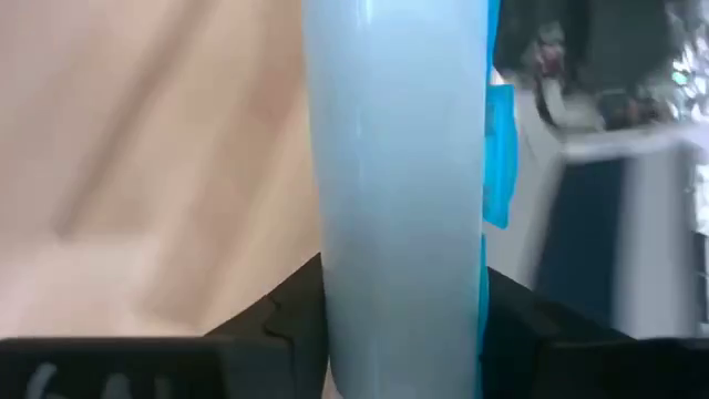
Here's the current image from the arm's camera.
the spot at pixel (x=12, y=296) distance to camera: 156 millimeters
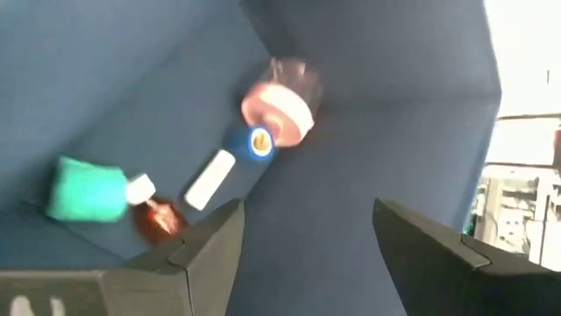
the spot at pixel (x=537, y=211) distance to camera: 2201 millimeters
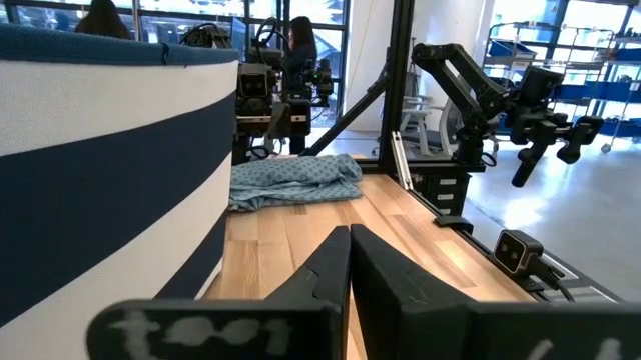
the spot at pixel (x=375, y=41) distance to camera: 4017 millimeters
